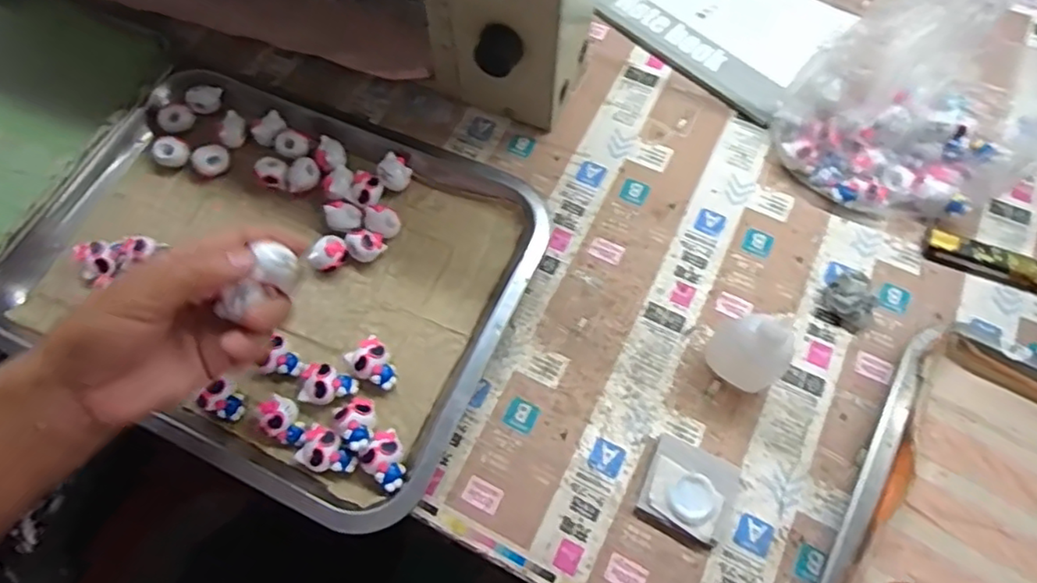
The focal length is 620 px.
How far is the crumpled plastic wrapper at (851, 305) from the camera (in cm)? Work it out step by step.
Edges: (829, 282), (871, 321)
Real span ≈ 3.9 cm
Apparent span = sqrt((871 - 829)^2 + (321 - 282)^2) = 57 px
Depth = focal length * real span / apparent span = 620 * 3.9 / 57 = 42.4 cm
